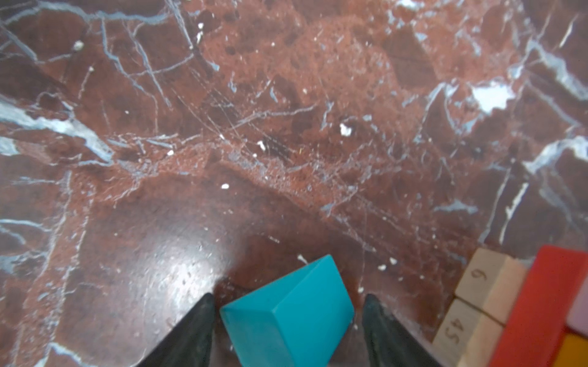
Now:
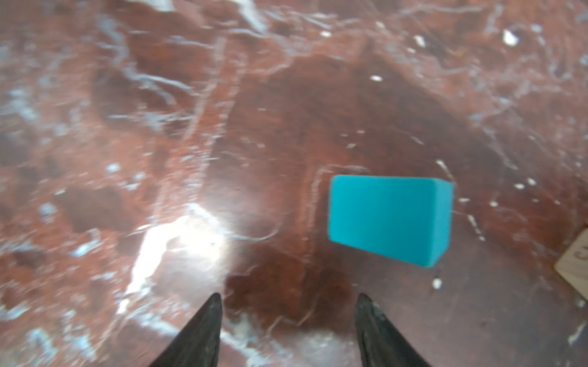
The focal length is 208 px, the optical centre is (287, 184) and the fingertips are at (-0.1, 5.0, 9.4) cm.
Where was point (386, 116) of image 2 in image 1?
[240, 221]
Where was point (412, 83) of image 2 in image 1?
[259, 186]
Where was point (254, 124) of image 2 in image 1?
[109, 250]
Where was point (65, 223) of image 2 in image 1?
out of view
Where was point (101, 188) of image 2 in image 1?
out of view
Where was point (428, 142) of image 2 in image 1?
[285, 239]
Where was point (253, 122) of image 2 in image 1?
[108, 248]
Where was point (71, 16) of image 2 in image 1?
out of view
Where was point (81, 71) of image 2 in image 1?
out of view
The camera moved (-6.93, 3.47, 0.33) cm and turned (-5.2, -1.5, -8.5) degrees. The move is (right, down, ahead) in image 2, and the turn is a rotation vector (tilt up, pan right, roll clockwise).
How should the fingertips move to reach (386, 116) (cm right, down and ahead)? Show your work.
In image 1: (240, 221)
Lens distortion: small
Without the rotation = (240, 221) rotated by (5.2, 1.5, 8.5) degrees = (243, 195)
Shift in x = 243 - 386 = -143 px
Pixels from centre = 243 - 287 = -44 px
Depth = (focal length * move right - pixels from centre * move ahead) / shift = (208 * (-6.93) - (-44) * 0.33) / (-143) = (-1441.44 - (-14.52)) / (-143) = -1426.92 / (-143) = 10.0 cm
Right of the camera ~ 4.8 cm
Down from the camera ~ -3.1 cm
From the fingertips = (right, down, depth) - fingertips = (4.8, -3.1, 10.0) - (-0.1, 5.0, 9.4) = (4.9, -8.1, 0.6) cm
Is that point where the fingertips would close? no
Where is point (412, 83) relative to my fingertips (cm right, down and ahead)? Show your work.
In image 1: (259, 186)
Lens distortion: small
Without the rotation = (259, 186) rotated by (5.2, 1.5, 8.5) degrees = (266, 163)
Shift in x = 266 - 412 = -146 px
Pixels from centre = 266 - 287 = -21 px
Depth = (focal length * move right - pixels from centre * move ahead) / shift = (208 * (-6.93) - (-21) * 0.33) / (-146) = (-1441.44 - (-6.93)) / (-146) = -1434.51 / (-146) = 9.8 cm
Right of the camera ~ 5.9 cm
Down from the camera ~ -4.5 cm
From the fingertips = (right, down, depth) - fingertips = (5.9, -4.5, 9.8) - (-0.1, 5.0, 9.4) = (6.0, -9.5, 0.4) cm
Is that point where the fingertips would close? no
